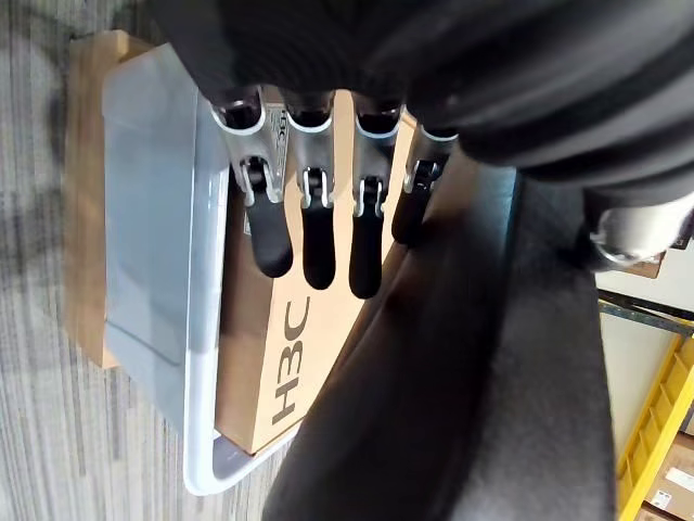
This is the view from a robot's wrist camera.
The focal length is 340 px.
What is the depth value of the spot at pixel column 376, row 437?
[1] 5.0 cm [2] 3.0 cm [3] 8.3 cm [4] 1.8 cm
3
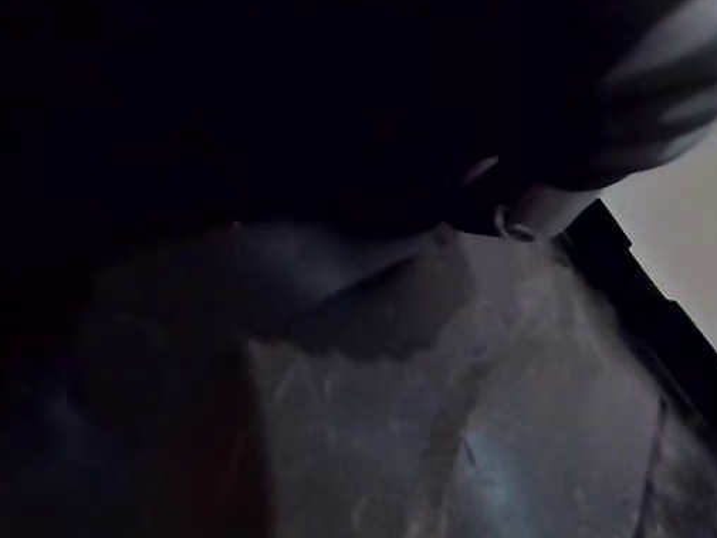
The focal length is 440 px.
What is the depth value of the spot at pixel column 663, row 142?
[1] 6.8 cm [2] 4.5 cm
1
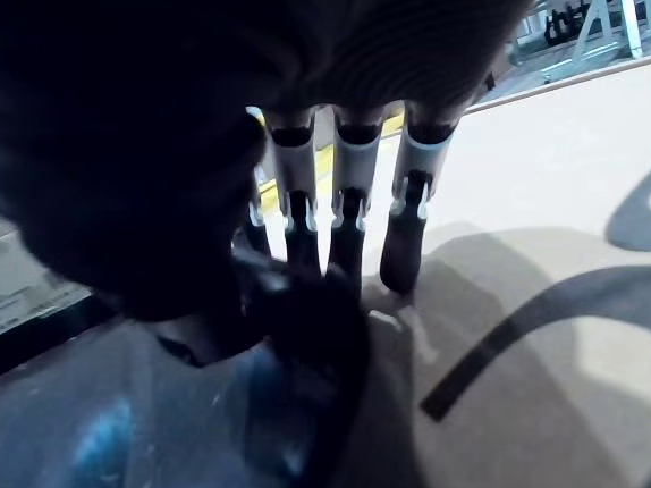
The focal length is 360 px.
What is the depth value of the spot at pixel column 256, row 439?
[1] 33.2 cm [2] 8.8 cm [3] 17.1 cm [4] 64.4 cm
2
